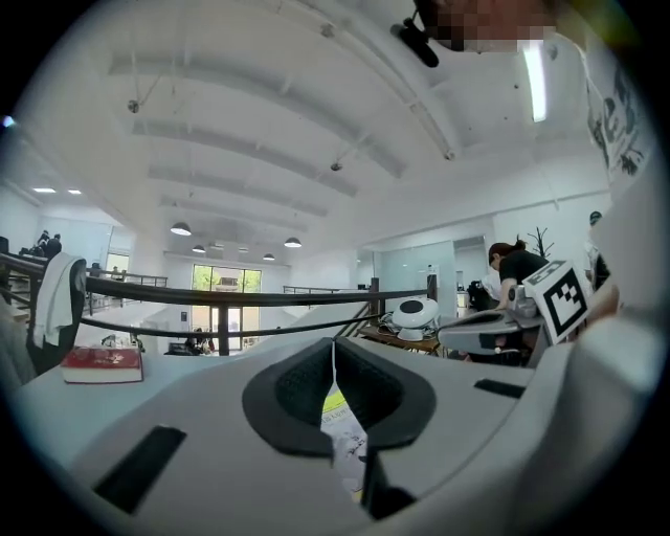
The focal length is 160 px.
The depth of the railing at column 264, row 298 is 0.87 m.
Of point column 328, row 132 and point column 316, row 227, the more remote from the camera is point column 316, row 227.
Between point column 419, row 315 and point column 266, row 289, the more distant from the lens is point column 266, row 289.
